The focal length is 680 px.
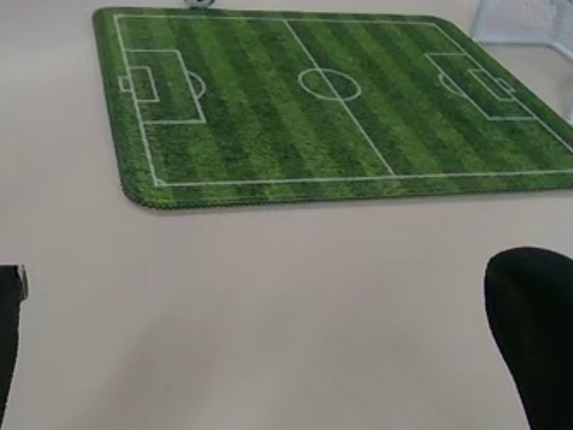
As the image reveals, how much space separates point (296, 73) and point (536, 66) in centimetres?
15.7

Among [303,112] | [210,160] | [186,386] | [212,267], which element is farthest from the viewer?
[303,112]

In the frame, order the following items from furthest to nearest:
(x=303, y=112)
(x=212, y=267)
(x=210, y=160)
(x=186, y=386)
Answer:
(x=303, y=112), (x=210, y=160), (x=212, y=267), (x=186, y=386)

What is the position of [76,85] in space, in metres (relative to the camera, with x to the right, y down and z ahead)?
(-0.101, -0.062, 0.319)

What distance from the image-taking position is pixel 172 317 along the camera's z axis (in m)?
0.207

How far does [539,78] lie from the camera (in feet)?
1.337

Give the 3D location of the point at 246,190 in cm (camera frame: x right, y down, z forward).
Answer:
(-1.6, -1.0, 26.7)

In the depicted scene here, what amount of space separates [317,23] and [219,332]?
0.272 m

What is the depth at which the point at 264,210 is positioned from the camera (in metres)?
0.261

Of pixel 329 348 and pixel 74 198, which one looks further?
pixel 74 198

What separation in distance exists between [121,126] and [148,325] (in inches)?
4.70

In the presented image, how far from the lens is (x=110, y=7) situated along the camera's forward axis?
0.399m

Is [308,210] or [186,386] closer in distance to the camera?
[186,386]

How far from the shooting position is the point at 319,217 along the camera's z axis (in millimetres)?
262

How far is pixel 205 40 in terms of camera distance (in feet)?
1.243

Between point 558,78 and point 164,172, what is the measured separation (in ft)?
0.853

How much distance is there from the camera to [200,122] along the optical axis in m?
0.304

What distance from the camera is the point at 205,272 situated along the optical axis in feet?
0.743

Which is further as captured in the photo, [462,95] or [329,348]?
[462,95]

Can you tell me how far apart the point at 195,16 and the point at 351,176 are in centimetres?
17.6

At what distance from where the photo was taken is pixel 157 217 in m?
0.247

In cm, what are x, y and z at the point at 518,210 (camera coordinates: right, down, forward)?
(9.5, -0.2, 28.7)

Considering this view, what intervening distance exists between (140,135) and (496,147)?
165 millimetres
